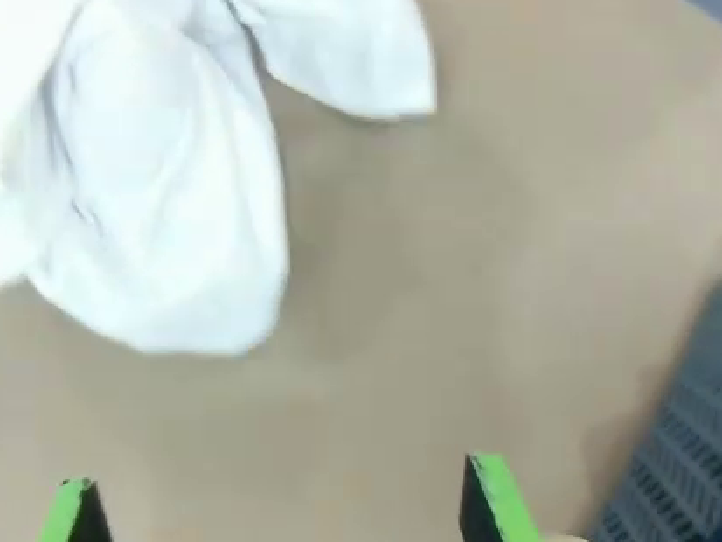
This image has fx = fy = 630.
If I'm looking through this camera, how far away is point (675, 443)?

about 0.320m

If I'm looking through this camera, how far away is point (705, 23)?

about 0.334m

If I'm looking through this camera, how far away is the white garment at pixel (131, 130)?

about 0.255m

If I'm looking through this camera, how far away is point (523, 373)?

about 0.363m

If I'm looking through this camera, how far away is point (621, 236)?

about 0.352m

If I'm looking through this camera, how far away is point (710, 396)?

about 0.307m

